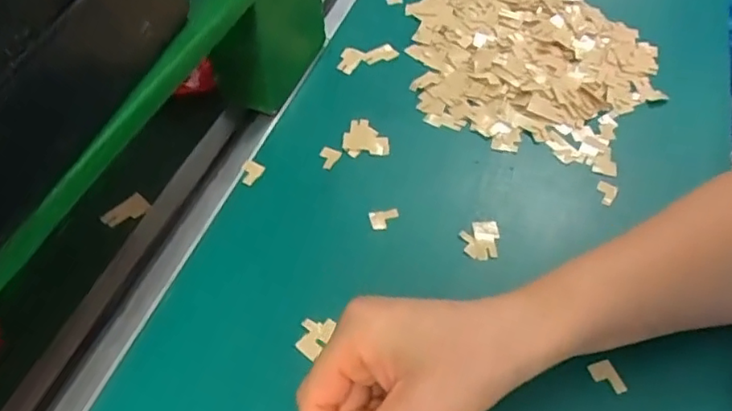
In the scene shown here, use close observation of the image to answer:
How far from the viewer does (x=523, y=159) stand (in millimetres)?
399

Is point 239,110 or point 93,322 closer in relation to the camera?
point 93,322

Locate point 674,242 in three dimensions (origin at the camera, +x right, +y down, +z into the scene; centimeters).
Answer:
(15.1, 1.8, 28.9)

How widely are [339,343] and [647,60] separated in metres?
0.355

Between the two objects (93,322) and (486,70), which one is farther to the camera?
(486,70)

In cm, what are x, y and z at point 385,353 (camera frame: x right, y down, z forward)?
(0.8, 6.1, 24.3)

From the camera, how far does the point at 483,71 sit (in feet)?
1.464

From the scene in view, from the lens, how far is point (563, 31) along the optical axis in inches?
18.70

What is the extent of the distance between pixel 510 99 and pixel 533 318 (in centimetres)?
21.7

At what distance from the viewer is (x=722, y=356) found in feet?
0.992

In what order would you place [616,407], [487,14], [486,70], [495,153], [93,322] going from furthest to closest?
[487,14] → [486,70] → [495,153] → [93,322] → [616,407]

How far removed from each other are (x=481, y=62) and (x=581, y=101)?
0.080m

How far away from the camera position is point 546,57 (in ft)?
1.498

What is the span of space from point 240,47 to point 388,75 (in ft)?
0.394

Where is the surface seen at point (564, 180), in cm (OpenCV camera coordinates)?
(13.0, -1.6, 38.8)

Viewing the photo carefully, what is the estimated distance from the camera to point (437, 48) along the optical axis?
0.466 meters

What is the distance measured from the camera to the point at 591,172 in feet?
1.285

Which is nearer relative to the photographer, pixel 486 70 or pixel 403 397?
pixel 403 397

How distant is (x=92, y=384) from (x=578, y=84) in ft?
1.230

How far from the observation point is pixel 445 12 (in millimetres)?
500

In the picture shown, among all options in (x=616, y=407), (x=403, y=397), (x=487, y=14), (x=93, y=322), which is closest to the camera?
(x=403, y=397)

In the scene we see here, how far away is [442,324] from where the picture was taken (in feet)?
0.814

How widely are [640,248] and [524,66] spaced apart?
0.678ft
